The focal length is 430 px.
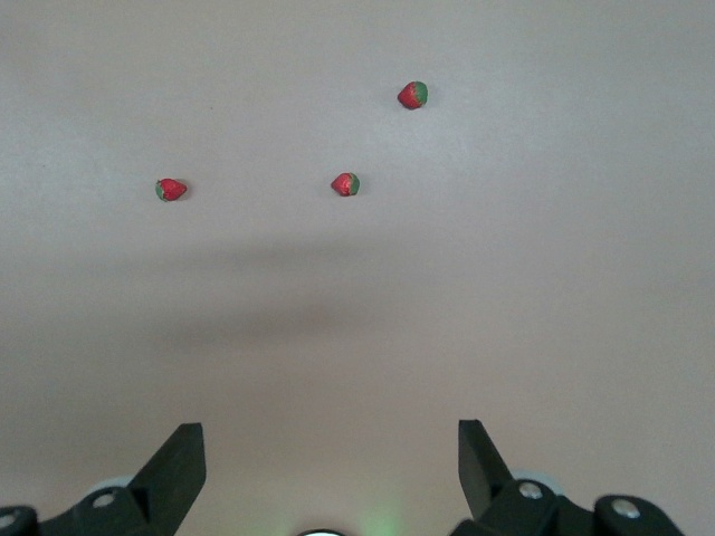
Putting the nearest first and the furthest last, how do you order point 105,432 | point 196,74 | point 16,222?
1. point 196,74
2. point 16,222
3. point 105,432

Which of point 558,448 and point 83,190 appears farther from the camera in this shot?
point 558,448

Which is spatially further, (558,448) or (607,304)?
(558,448)

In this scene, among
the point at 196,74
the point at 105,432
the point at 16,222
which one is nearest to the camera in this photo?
the point at 196,74

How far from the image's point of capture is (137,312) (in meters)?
0.63

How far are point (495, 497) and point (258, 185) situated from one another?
545mm

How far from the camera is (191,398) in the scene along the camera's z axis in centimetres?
66.3

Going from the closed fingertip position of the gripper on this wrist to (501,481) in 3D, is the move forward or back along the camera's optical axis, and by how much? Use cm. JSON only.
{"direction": "back", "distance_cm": 5.0}

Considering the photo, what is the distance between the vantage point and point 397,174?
0.59m

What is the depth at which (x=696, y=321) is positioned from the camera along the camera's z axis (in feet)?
2.09

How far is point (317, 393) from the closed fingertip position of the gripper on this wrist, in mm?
518

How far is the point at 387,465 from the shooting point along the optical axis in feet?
2.26

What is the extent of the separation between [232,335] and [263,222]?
0.18 metres

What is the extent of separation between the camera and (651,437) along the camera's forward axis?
0.68 m

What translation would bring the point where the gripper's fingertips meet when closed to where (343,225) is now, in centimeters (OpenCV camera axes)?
(-1.3, -12.3, 44.5)

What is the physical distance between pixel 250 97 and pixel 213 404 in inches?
17.91

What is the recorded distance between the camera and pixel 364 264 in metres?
0.62

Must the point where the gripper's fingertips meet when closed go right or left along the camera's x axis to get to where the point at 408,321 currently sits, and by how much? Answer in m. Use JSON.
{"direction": "right", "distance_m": 0.081}

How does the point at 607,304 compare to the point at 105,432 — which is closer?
the point at 607,304

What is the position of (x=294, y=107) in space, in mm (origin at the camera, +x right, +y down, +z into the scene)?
(-88, -216, 575)

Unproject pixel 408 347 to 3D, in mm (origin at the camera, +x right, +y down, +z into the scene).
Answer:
(72, 117, 647)

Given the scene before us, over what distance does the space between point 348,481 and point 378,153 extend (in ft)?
1.69

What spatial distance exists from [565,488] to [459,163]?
550 mm

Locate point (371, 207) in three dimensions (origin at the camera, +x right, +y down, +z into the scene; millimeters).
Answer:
(15, -87, 603)

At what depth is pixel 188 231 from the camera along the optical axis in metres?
0.61

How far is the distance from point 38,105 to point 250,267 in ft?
1.15

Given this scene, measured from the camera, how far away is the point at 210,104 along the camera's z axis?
1.881 feet
